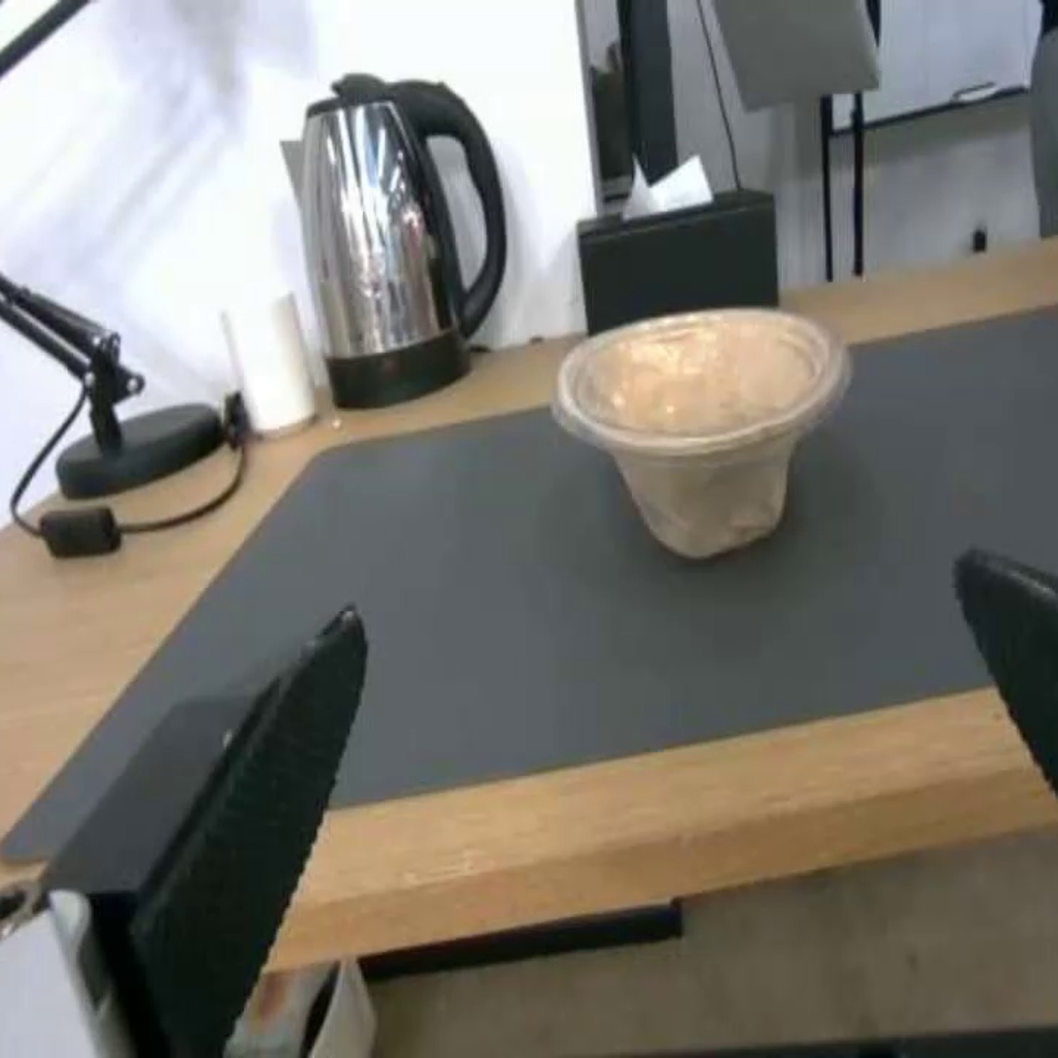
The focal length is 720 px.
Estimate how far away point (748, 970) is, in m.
1.204
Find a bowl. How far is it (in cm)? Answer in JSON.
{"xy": [701, 401], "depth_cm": 44.4}
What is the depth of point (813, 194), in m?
2.887
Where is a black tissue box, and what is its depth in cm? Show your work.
Pixel: (692, 259)
Edge pixels: (582, 274), (774, 245)
Size in pixels = √((774 − 582)² + (274 − 245)²) = 194 px
Physical size ≈ 19.5 cm
Distance = focal length × physical size ÷ size in pixels = 720 × 19.5 ÷ 194 = 72.4 cm
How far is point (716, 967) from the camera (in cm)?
121.2
